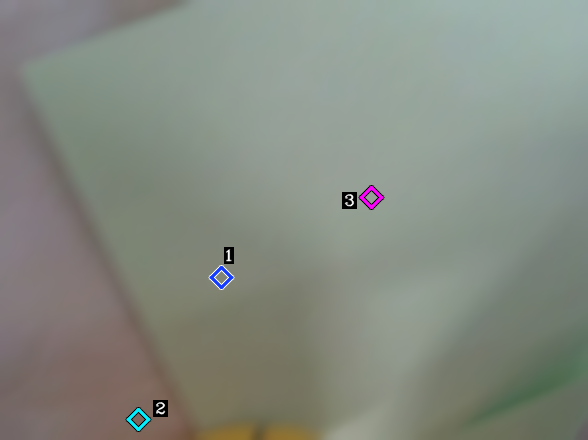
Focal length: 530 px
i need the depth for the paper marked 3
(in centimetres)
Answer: The camera is separated from the paper marked 3 by 8.8 cm.
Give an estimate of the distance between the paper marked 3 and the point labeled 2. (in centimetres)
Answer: The distance separating the paper marked 3 and the point labeled 2 is roughly 5.1 cm.
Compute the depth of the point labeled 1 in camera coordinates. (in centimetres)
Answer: The depth of the point labeled 1 is 7.9 cm.
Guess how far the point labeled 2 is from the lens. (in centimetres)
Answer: The camera's distance to the point labeled 2 comes out to 7.9 cm.
